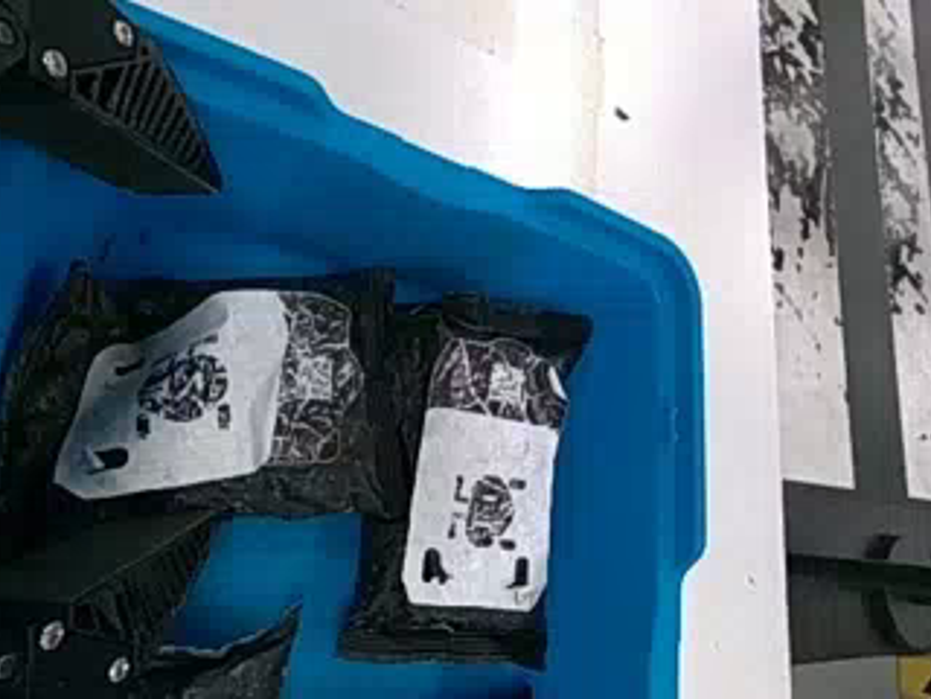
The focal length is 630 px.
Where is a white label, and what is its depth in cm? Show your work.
Location: (213, 400)
Edge pixels: (79, 411), (355, 363)
Size in the image = √((355 - 79)² + (411 - 363)²) = 280 px
Actual size ≈ 8.1 cm
Depth = focal length × actual size / size in the image = 630 × 8.1 / 280 = 18.2 cm
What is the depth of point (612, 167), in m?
0.352
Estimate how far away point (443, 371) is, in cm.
22.4
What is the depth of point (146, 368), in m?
0.180
